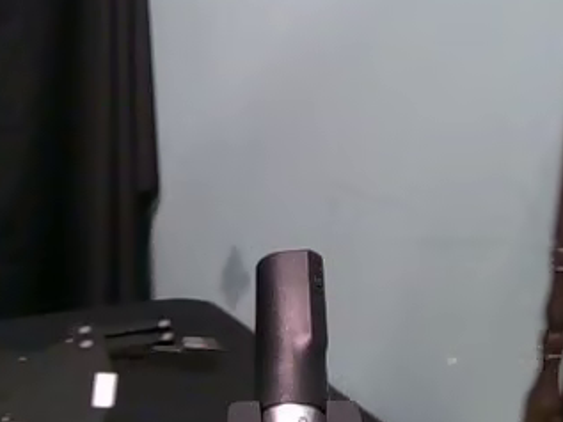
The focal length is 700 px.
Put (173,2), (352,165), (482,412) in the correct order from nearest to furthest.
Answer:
(482,412)
(352,165)
(173,2)

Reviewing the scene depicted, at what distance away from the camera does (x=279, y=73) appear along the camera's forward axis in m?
0.682

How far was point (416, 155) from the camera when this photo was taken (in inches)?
20.99

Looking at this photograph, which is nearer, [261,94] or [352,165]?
[352,165]

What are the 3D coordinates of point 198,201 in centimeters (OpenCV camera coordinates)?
(-10.2, -1.2, 85.3)

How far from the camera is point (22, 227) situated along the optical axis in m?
0.921

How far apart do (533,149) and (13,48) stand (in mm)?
680

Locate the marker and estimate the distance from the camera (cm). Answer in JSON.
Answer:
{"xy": [290, 343], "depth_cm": 16.1}

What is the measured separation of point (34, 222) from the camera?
931 millimetres

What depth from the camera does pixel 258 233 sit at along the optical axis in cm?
73.6

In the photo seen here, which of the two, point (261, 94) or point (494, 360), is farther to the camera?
point (261, 94)

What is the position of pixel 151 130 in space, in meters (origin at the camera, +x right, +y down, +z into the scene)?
(-0.178, -0.111, 0.954)

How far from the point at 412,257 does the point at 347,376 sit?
0.455 ft

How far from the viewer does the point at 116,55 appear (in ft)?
2.951

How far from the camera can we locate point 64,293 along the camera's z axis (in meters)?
0.976

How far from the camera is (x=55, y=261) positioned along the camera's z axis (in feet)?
3.144

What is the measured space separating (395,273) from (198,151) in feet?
1.203

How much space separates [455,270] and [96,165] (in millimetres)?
554
